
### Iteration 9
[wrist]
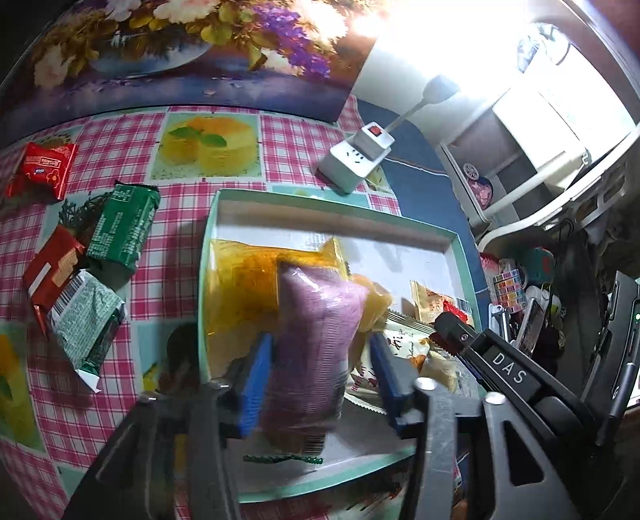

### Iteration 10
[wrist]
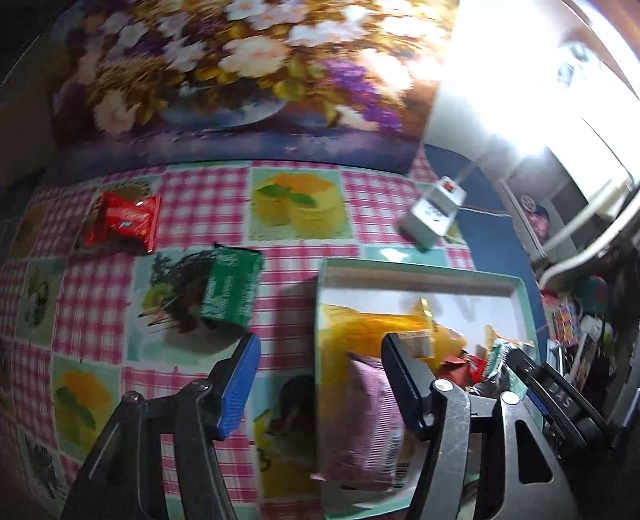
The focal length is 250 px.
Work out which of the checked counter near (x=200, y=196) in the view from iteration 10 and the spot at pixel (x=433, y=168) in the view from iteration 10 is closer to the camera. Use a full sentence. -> Of the checked counter near (x=200, y=196) in the view from iteration 10 and the spot at pixel (x=433, y=168) in the view from iteration 10, the lower depth value goes to the checked counter near (x=200, y=196) in the view from iteration 10.
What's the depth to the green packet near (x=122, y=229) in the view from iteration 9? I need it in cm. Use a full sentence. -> The range from the camera to the green packet near (x=122, y=229) in the view from iteration 9 is 13.5 cm.
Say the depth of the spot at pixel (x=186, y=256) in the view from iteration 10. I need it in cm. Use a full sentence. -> Along the camera's viewing axis, the spot at pixel (x=186, y=256) in the view from iteration 10 is 22.2 cm out.
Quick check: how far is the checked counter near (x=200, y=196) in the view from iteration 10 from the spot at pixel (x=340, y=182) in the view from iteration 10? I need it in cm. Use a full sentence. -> Going straight from the checked counter near (x=200, y=196) in the view from iteration 10 to the spot at pixel (x=340, y=182) in the view from iteration 10 covers 17.8 cm.
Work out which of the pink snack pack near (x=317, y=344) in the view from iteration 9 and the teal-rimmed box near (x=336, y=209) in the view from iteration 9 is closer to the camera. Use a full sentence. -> Of the pink snack pack near (x=317, y=344) in the view from iteration 9 and the teal-rimmed box near (x=336, y=209) in the view from iteration 9, the shallower in depth is the pink snack pack.
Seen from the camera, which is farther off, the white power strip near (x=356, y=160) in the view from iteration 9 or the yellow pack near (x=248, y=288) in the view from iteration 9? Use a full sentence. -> Comparing how far the white power strip near (x=356, y=160) in the view from iteration 9 and the yellow pack near (x=248, y=288) in the view from iteration 9 are from the camera, the farther is the white power strip.
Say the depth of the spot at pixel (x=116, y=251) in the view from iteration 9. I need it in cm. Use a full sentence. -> In camera coordinates, the spot at pixel (x=116, y=251) in the view from iteration 9 has a depth of 12.9 cm.
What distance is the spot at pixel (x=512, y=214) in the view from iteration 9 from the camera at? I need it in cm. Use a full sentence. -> Measured from the camera, the spot at pixel (x=512, y=214) in the view from iteration 9 is 57.2 cm away.
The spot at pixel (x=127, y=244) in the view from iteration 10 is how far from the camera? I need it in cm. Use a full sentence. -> Measured from the camera, the spot at pixel (x=127, y=244) in the view from iteration 10 is 21.3 cm away.
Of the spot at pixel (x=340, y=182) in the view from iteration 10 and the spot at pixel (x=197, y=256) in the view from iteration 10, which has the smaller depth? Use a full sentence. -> For the spot at pixel (x=340, y=182) in the view from iteration 10 versus the spot at pixel (x=197, y=256) in the view from iteration 10, closer to the camera is the spot at pixel (x=197, y=256) in the view from iteration 10.
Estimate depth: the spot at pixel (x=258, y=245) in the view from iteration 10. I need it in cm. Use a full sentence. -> The estimated depth of the spot at pixel (x=258, y=245) in the view from iteration 10 from the camera is 24.3 cm.
